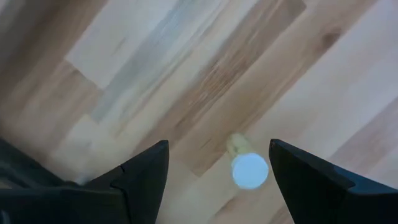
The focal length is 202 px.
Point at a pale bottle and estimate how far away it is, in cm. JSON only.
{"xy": [247, 163], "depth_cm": 14.8}
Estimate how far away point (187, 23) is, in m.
0.177
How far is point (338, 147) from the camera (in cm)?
21.2
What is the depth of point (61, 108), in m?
0.188
